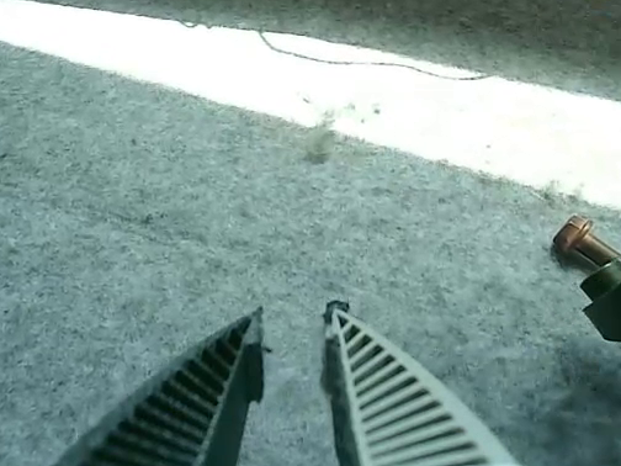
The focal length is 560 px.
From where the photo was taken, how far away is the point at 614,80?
0.353 m

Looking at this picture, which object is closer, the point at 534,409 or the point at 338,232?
the point at 534,409

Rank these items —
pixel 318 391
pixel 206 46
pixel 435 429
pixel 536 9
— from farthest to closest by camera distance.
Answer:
pixel 536 9 → pixel 206 46 → pixel 318 391 → pixel 435 429

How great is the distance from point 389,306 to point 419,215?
0.183 ft

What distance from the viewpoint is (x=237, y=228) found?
26.7 centimetres

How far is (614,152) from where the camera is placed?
314mm

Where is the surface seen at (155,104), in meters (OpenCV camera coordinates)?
(-0.088, -0.073, 0.316)

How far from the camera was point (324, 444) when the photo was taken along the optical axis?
0.689 ft

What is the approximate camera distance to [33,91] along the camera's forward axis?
0.315 metres

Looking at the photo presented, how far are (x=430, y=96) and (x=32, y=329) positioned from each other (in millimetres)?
246

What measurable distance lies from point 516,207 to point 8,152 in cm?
26.4

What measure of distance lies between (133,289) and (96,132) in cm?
10.3

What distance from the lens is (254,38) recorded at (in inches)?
14.05

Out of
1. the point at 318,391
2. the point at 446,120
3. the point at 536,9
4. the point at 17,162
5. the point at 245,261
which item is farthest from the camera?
the point at 536,9

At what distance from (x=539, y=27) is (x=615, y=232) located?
17.2 centimetres

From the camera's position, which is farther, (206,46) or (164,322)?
(206,46)

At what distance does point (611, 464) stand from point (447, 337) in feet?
0.245

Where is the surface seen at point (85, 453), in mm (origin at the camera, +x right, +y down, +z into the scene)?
(-34, 33, 84)

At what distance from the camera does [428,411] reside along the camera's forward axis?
9.9cm

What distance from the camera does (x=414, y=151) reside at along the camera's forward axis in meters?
0.305

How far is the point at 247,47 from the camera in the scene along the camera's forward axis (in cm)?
35.1

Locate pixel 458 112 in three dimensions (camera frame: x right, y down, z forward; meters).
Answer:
(0.086, -0.070, 0.326)
